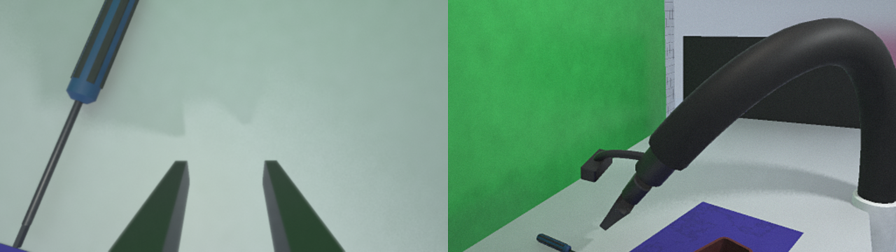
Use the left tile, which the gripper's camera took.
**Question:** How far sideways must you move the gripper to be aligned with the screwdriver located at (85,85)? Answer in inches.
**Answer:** 2.7 inches left to line up with the screwdriver located at (85,85).

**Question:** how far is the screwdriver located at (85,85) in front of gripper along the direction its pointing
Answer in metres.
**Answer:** The screwdriver located at (85,85): 0.029 metres.

